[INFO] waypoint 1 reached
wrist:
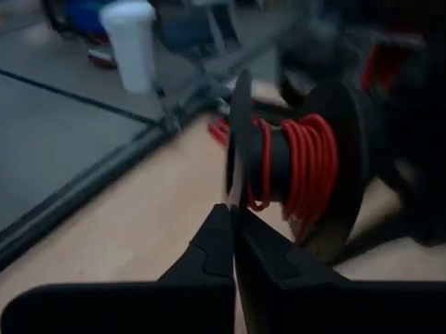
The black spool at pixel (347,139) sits 11 centimeters from the camera.
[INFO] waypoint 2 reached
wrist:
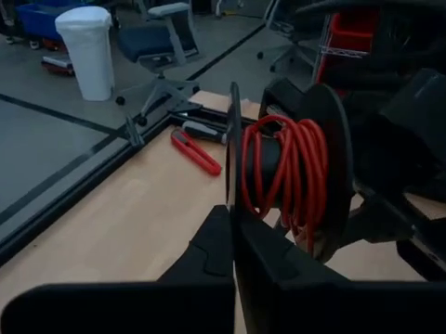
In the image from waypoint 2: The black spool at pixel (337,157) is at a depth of 11 centimeters.
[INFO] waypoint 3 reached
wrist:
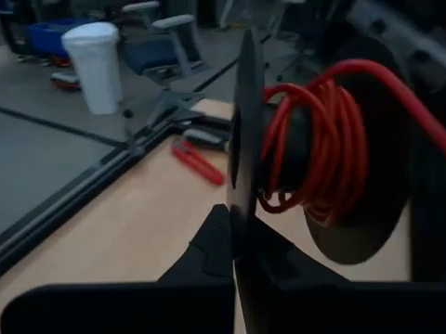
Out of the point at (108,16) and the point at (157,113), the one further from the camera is the point at (108,16).
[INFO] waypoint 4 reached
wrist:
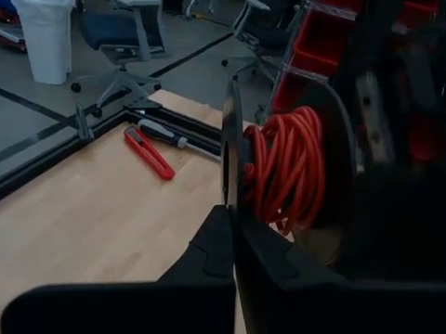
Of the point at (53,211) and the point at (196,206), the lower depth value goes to the point at (53,211).
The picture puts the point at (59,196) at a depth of 42 centimeters.
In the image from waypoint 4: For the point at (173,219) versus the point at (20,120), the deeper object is the point at (20,120).
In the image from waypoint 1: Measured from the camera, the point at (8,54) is 354 centimeters away.
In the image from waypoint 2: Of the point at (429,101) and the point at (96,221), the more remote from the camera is the point at (96,221).
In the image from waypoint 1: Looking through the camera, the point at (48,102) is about 251 centimeters away.
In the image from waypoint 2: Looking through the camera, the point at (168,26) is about 179 centimeters away.
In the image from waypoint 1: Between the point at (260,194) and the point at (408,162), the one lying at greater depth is the point at (408,162).
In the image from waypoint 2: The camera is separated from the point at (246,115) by 69 centimeters.
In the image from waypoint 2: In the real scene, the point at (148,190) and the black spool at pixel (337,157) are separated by 42 centimeters, point to point.
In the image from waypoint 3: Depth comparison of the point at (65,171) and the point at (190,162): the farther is the point at (65,171).
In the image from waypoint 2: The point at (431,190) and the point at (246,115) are 37 centimeters apart.
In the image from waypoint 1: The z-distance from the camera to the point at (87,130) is 214 centimeters.
